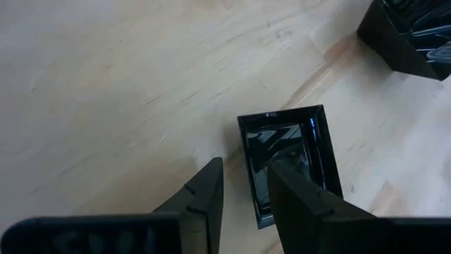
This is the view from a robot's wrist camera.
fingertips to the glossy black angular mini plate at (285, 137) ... 4cm
